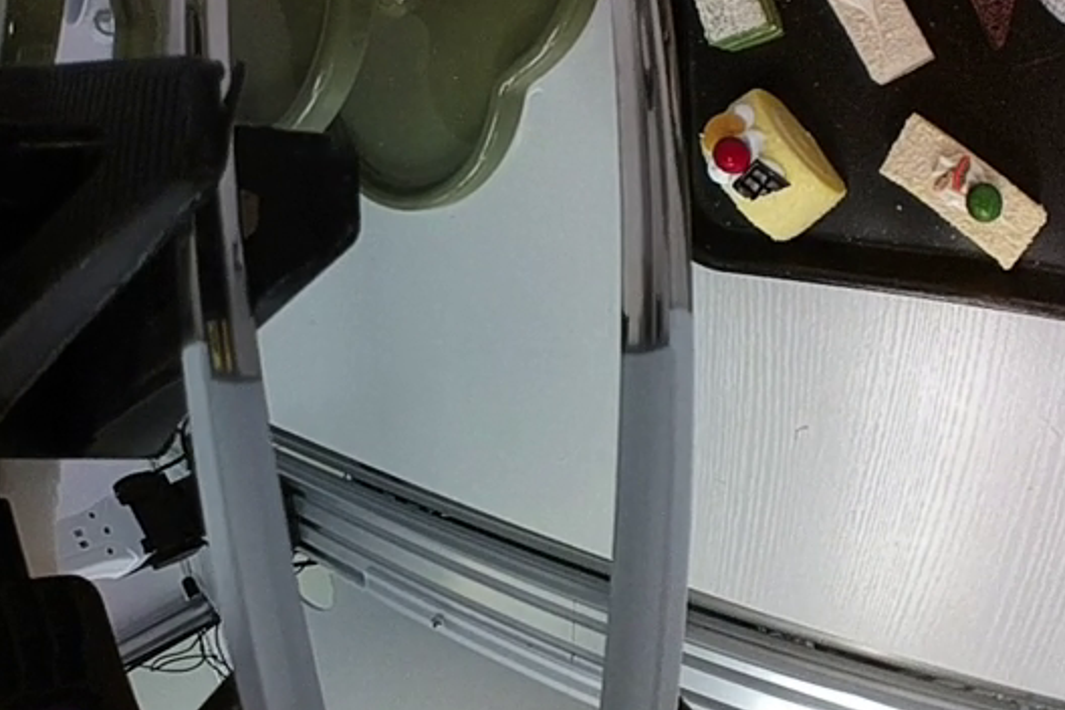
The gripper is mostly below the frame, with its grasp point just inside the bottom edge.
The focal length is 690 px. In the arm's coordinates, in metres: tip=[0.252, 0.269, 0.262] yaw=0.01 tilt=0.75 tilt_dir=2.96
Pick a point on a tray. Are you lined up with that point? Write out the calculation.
Tray: pixel (1021, 105)
Spot straight below the gripper: (836, 319)
Offset right in the picture ≈ 0.074 m
Offset up in the picture ≈ 0.104 m
Picture right, in the arm's axes = (cos(yaw), sin(yaw)) = (cos(0.01), sin(0.01)) = (1.000, 0.010)
Picture up, in the arm's axes = (-sin(yaw), cos(yaw)) = (-0.010, 1.000)
Move = offset right × picture right + offset up × picture up = 0.074 × (1.000, 0.010) + 0.104 × (-0.010, 1.000) = (0.073, 0.105) m
Target = tip + move = (0.252, 0.269) + (0.073, 0.105) = (0.325, 0.374) m
Distance to move = √(0.073² + 0.105²) = 0.128 m
Lined up (within 0.02 m)? 0.128 ≥ 0.02, so no
